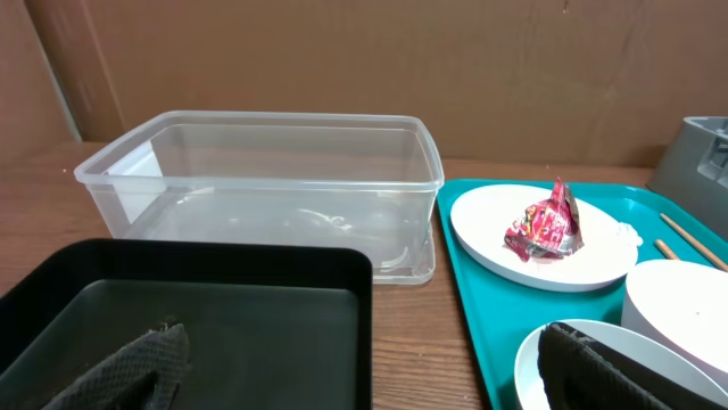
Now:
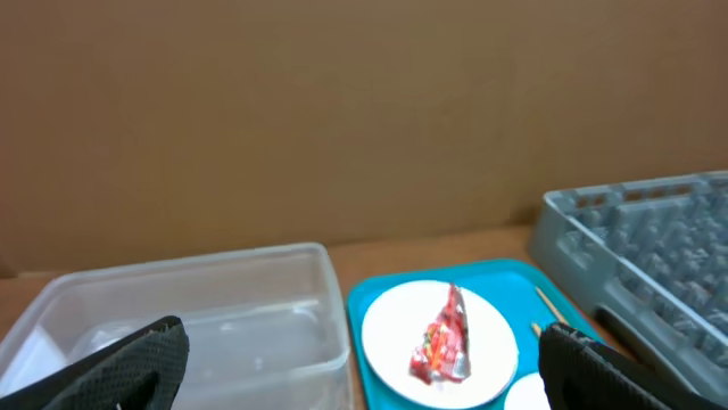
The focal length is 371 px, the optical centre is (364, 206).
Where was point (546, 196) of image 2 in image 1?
[686, 119]
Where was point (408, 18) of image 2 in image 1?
out of view
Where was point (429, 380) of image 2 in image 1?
[526, 256]
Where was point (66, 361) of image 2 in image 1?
[165, 188]
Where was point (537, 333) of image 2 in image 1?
[662, 249]
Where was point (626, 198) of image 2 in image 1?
out of view
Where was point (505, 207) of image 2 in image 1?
[625, 142]
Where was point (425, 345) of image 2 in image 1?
[525, 223]
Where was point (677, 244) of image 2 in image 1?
out of view
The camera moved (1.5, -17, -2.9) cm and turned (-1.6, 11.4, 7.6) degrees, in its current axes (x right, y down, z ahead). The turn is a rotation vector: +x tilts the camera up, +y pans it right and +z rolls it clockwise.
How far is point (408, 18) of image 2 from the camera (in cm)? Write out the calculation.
Same point in image 1: out of view, so can't triangulate
Estimated depth ≈ 47.3 cm
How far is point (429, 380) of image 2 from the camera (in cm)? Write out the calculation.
Same point in image 1: (526, 256)
Lens distortion: small
Without the rotation = (526, 256) rotated by (1.6, -11.4, -7.6) degrees = (448, 227)
Disparity in y = 227 - 380 = -153 px
Pixels from centre = 227 - 206 = 21 px
Depth = (focal length × move down - pixels from centre × move ahead) / disparity = (371 × (-17) - 21 × (-2.9)) / (-153) = (-6307 - (-60.9)) / (-153) = -6246.1 / (-153) = 40.8 cm
